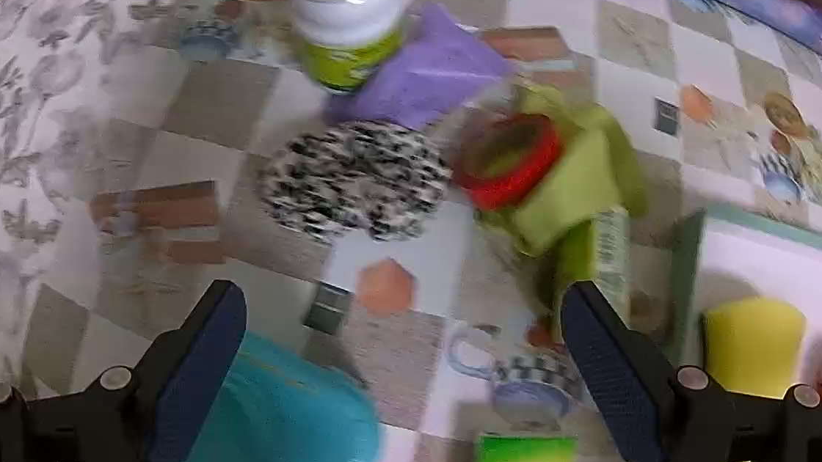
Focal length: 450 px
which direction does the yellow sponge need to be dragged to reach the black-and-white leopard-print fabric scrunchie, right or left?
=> Left.
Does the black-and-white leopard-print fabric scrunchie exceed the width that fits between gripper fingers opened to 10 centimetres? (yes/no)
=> No.
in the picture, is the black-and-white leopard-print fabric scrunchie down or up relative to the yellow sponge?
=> Up.
